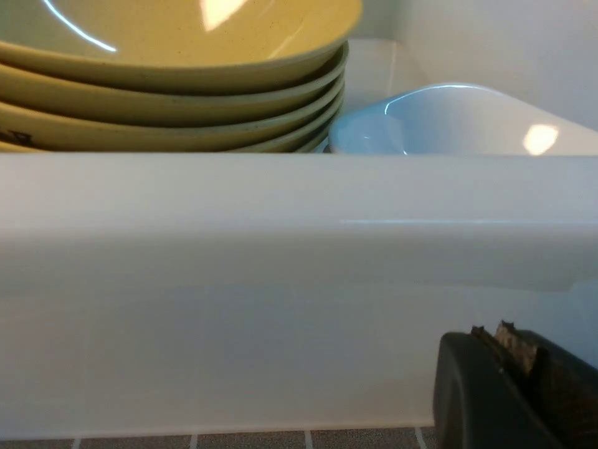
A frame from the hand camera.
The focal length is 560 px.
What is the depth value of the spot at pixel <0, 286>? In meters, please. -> Roughly 0.129 m.
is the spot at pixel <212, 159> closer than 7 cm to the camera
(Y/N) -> N
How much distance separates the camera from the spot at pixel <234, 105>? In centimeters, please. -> Estimated at 21.3 cm.
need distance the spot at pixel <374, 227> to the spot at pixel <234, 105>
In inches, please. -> About 4.2 in apart.
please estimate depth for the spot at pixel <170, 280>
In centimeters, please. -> 13.1 cm or so.
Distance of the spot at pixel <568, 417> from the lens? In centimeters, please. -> Roughly 8.8 cm.
